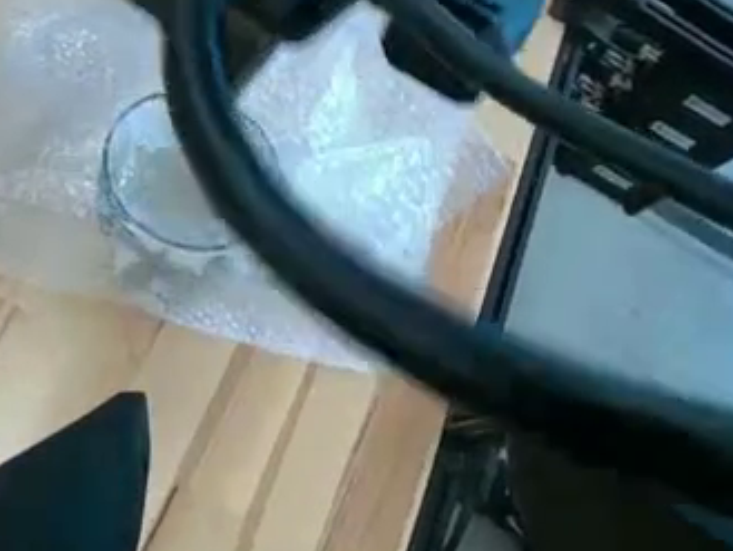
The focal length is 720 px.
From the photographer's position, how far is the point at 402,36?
0.712 feet

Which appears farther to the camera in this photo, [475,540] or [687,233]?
[687,233]

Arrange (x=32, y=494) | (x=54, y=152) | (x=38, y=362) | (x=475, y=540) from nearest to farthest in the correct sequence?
1. (x=32, y=494)
2. (x=38, y=362)
3. (x=54, y=152)
4. (x=475, y=540)

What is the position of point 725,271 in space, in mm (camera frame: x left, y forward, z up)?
(-870, 1906, 8)

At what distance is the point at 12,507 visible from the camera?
0.063 metres

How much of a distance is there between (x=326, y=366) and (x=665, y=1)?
0.476 m

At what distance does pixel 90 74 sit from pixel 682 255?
5.576 feet

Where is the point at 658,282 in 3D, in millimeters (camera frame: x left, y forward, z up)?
(-675, 1800, -18)

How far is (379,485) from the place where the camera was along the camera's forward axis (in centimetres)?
42.4

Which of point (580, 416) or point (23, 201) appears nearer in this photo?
point (580, 416)

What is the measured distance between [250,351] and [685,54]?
0.498m

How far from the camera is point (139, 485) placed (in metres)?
0.095

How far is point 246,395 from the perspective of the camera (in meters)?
0.410

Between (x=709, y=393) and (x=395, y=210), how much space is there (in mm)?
1463

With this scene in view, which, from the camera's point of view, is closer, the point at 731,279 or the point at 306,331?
the point at 306,331

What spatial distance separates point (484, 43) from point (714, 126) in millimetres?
602

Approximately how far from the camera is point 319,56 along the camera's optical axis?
52.9 cm

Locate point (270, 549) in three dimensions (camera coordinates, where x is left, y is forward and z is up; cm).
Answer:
(5.2, 38.3, -14.9)

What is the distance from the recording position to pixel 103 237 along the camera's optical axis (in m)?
0.410

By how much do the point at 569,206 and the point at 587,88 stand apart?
41.86 inches

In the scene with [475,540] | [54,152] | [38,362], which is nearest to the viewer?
[38,362]

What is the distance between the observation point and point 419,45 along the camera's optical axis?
0.211 m

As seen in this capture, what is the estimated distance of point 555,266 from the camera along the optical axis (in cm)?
168.8
